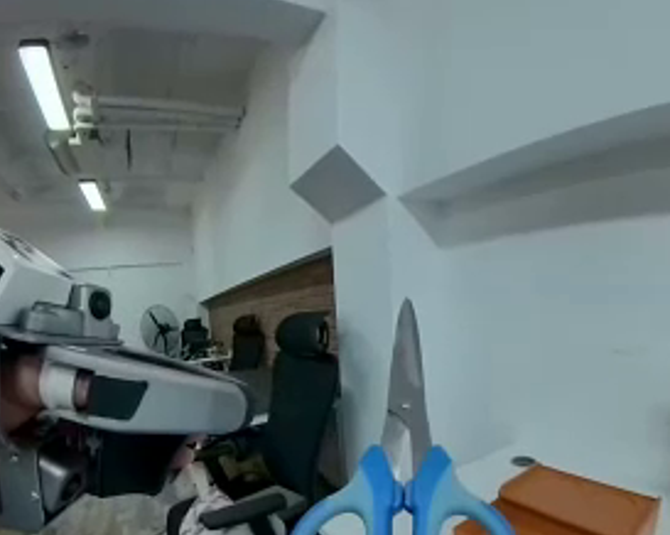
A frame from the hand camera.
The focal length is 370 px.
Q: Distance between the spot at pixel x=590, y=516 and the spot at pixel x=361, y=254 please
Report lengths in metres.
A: 1.028 m
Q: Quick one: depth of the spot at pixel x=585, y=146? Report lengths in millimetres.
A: 695 mm
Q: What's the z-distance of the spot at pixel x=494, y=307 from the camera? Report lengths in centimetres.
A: 97.5 cm
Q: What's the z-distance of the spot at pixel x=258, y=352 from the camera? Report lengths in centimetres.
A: 312.7 cm
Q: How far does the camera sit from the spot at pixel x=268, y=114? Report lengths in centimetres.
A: 261.3 cm
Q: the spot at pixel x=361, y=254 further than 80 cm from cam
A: yes
